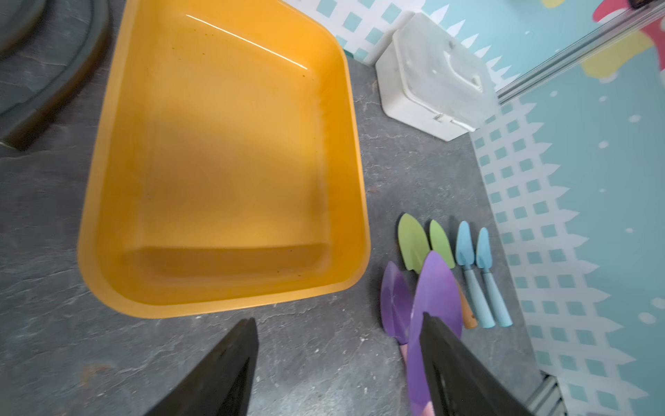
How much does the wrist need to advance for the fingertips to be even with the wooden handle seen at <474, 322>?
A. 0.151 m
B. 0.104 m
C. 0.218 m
C
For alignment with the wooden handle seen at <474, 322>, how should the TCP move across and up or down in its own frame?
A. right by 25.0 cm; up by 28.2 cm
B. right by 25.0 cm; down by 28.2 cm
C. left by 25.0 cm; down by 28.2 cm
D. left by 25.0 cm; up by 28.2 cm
B
